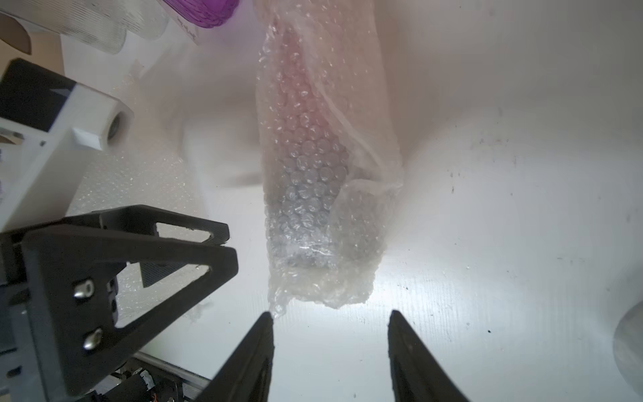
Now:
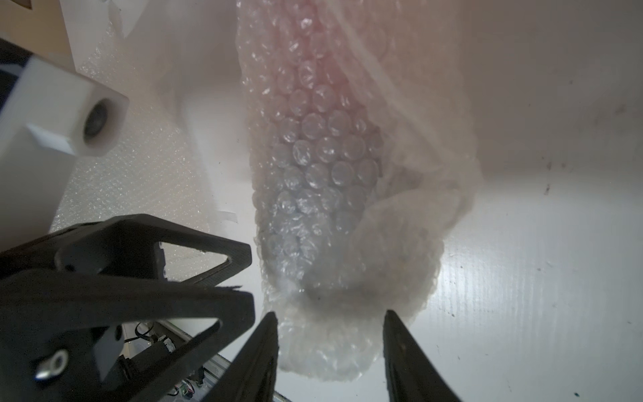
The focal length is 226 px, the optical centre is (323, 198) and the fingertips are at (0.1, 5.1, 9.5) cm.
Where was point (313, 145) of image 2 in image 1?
[309, 158]
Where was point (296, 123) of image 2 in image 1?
[299, 146]
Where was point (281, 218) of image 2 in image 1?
[288, 204]
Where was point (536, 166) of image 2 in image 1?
[444, 176]
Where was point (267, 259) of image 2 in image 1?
[275, 235]
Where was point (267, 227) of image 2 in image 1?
[278, 212]
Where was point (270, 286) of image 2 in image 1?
[277, 255]
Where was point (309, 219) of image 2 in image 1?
[307, 202]
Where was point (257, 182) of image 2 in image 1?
[266, 186]
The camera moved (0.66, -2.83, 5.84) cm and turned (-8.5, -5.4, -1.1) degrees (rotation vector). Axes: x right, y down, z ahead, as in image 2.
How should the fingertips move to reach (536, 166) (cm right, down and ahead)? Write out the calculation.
Same point in image 1: (444, 176)
Lens distortion: small
With the camera's turn undone = (444, 176) rotated by (8.5, 5.4, 1.1) degrees = (477, 142)
Disparity in x = 477 - 536 = -59 px
Pixels from centre = 477 - 323 = 154 px
Depth = (focal length * move right - pixels from centre * move ahead) / disparity = (226 * 0.66 - 154 * 5.84) / (-59) = (149.16 - 899.36) / (-59) = -750.2 / (-59) = 12.7 cm
Right of the camera = (x - centre x) * depth / focal length = (536 - 323) * 12.7 / 226 = 12.0 cm
Down from the camera = (y - centre y) * depth / focal length = (166 - 198) * 12.7 / 226 = -1.8 cm
Offset = (right, down, depth) - fingertips = (12.0, -1.8, 12.7) - (0.1, 5.1, 9.5) = (11.9, -6.9, 3.2) cm
Would closing now pinch that exact spot? no
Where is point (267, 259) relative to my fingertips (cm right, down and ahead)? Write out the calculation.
Same point in image 1: (275, 235)
Lens distortion: small
With the camera's turn undone = (275, 235) rotated by (8.5, 5.4, 1.1) degrees = (297, 200)
Disparity in y = 200 - 259 = -59 px
Pixels from centre = 200 - 198 = 2 px
Depth = (focal length * move down - pixels from centre * move ahead) / disparity = (226 * (-2.83) - 2 * 5.84) / (-59) = (-639.58 - 11.68) / (-59) = -651.26 / (-59) = 11.0 cm
Right of the camera: about -2.8 cm
Down from the camera: about 2.8 cm
Offset = (right, down, depth) - fingertips = (-2.8, 2.8, 11.0) - (0.1, 5.1, 9.5) = (-2.9, -2.3, 1.5) cm
Would closing now pinch that exact spot? no
